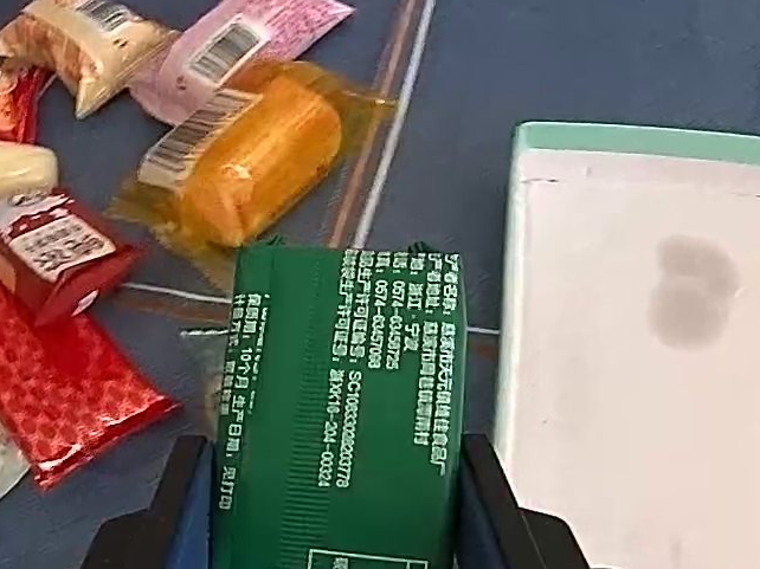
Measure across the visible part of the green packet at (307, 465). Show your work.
Real size ≈ 3.8 cm
Edges: (213, 456), (456, 480)
Size in pixels = sqrt((456 - 213)^2 + (480 - 456)^2) = 244 px
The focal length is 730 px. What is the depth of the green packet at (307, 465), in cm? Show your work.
Distance from the camera = focal length * real size / size in pixels = 730 * 3.8 / 244 = 11.4 cm
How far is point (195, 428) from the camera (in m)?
0.250
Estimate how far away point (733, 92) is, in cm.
28.8
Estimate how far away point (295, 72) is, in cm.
28.3
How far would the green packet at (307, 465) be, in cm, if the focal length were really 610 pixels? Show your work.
Distance from the camera = focal length * real size / size in pixels = 610 * 3.8 / 244 = 9.5 cm
